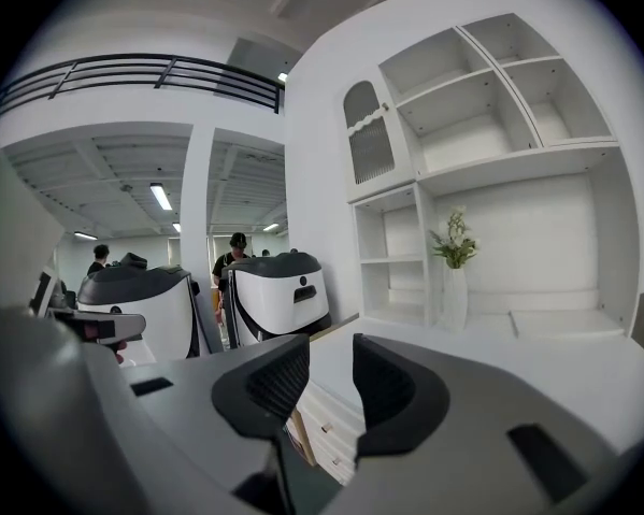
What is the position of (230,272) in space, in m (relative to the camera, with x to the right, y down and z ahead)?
(-0.542, 0.088, 0.902)

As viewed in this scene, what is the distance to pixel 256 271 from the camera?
785 millimetres

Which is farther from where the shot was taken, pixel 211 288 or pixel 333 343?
pixel 211 288

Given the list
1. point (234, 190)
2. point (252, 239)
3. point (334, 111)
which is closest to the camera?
point (334, 111)

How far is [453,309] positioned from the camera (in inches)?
16.12

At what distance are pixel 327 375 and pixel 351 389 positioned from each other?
74mm

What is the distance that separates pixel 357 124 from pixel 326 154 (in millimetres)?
577

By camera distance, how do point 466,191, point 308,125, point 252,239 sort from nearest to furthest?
point 466,191 < point 308,125 < point 252,239

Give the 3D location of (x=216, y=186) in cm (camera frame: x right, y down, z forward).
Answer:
(-190.6, -127.0, 254.7)

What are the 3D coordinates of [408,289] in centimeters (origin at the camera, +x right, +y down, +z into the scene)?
(41.8, 15.8, 72.7)

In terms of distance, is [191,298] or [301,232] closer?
[191,298]

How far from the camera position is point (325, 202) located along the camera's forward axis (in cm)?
115.8

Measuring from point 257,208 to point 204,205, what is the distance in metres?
3.320

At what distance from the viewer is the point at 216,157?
5.823 feet

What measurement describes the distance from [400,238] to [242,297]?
2.863ft

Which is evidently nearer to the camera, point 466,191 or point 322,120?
point 466,191

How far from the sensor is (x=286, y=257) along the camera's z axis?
0.861 metres

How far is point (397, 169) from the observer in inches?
18.91

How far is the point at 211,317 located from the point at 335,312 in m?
0.978

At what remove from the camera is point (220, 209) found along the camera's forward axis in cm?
381.1

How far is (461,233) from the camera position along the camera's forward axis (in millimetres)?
379

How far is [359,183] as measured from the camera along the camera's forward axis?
1.997ft

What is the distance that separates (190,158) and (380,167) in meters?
1.518
